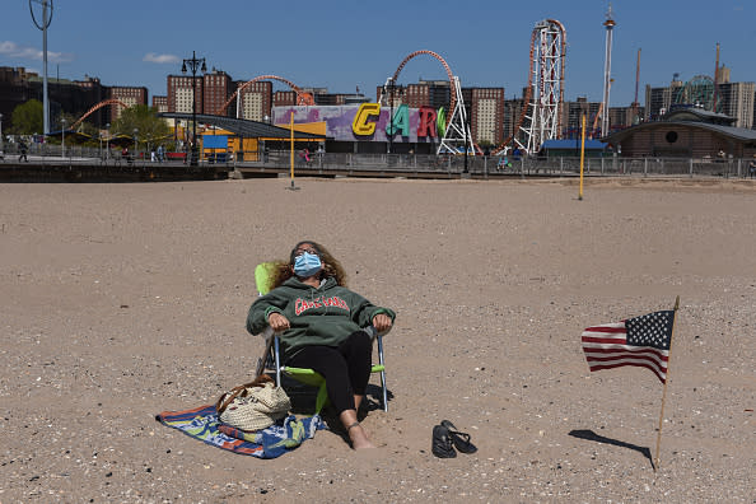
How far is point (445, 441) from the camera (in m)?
4.455
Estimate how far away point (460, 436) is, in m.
4.512
